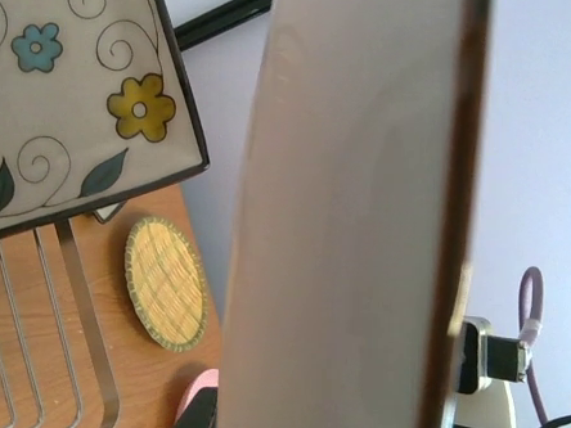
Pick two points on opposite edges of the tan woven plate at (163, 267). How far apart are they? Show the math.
Actual span ~ 17.5 cm
Edges: (150, 218), (183, 350)
Span in the image = sqrt((183 - 150)**2 + (350 - 218)**2) = 136 px
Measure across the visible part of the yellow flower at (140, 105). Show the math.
Actual span ~ 4.8 cm
Edges: (130, 78), (155, 142)
Span in the image = sqrt((155 - 130)**2 + (142 - 78)**2) = 69 px
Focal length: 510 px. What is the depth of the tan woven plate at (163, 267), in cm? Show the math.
Depth = focal length * actual span / span in the image = 510 * 17.5 / 136 = 65.6 cm
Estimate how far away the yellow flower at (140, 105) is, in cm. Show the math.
Depth = focal length * actual span / span in the image = 510 * 4.8 / 69 = 35.5 cm
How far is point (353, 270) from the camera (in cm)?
6.9
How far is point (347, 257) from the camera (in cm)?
6.9
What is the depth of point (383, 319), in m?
0.067
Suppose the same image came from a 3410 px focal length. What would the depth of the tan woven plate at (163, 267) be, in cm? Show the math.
Depth = focal length * actual span / span in the image = 3410 * 17.5 / 136 = 438.8 cm
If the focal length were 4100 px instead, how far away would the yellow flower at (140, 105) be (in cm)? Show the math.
Depth = focal length * actual span / span in the image = 4100 * 4.8 / 69 = 285.2 cm
